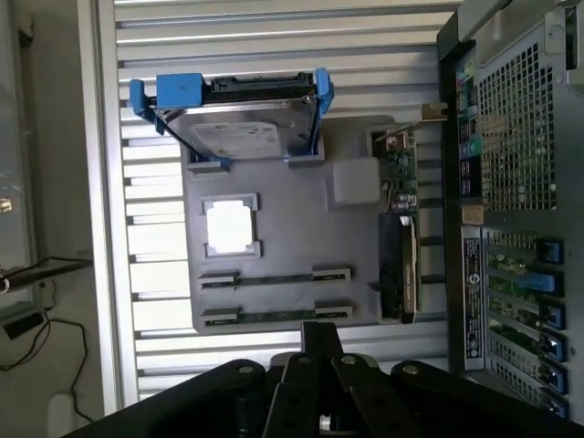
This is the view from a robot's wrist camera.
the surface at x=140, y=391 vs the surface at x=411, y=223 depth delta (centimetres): 9
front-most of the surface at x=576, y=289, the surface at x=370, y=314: surface at x=576, y=289
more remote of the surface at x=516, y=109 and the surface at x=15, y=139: surface at x=15, y=139
